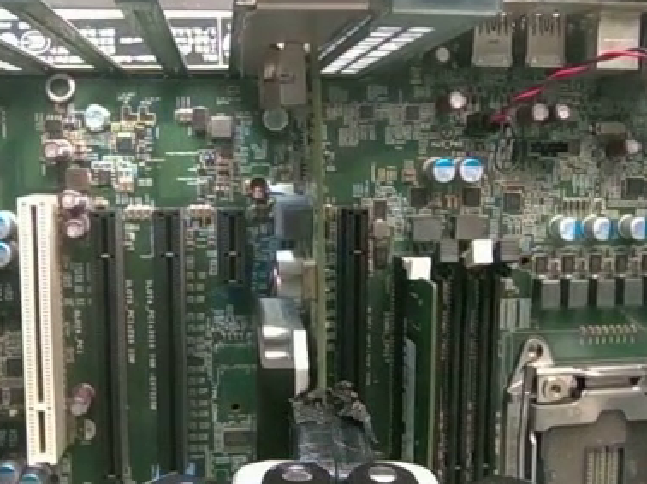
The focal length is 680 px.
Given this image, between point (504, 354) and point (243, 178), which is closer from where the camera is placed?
point (243, 178)

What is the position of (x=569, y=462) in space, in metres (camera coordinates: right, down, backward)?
(0.090, 0.081, -0.252)

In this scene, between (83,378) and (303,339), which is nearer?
(303,339)

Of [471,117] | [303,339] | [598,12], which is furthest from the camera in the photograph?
[471,117]

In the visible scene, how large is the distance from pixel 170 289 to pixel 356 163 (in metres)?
0.08

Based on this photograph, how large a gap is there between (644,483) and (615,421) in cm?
2.8

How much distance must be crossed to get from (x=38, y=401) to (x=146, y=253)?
0.189 feet

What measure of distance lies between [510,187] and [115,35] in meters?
0.14

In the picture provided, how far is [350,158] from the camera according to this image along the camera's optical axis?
0.750 feet

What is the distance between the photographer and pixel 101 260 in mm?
215

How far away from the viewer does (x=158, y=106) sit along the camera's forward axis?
218 millimetres

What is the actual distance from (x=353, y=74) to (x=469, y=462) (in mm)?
143

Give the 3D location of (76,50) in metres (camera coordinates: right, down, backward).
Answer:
(-0.062, -0.048, -0.164)

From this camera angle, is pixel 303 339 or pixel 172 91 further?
pixel 172 91

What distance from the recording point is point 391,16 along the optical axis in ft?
0.40

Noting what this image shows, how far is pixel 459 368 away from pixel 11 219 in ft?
0.52

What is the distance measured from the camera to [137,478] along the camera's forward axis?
0.23 metres

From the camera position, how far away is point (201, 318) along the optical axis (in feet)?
0.75

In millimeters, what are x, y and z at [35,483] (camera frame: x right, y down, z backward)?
(-95, 79, -220)

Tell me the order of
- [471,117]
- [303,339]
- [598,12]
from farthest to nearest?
1. [471,117]
2. [598,12]
3. [303,339]

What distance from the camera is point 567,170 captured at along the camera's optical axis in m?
0.24

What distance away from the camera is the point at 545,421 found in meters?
0.24

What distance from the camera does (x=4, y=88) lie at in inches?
8.25
